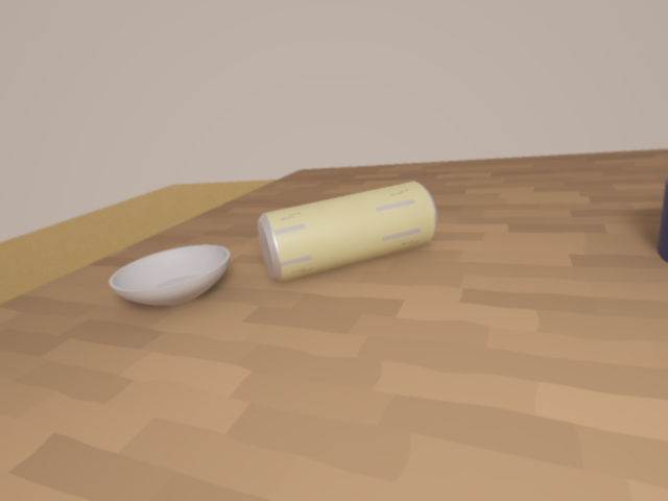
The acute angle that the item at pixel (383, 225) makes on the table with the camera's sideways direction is 20 deg.
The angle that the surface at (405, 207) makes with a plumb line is 34 deg.
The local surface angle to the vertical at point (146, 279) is 50 deg.
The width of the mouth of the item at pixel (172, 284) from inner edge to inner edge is 82 millimeters.
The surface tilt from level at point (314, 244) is 82 deg.
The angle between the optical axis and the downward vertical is 70 deg.
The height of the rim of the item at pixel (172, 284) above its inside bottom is 19 millimeters.
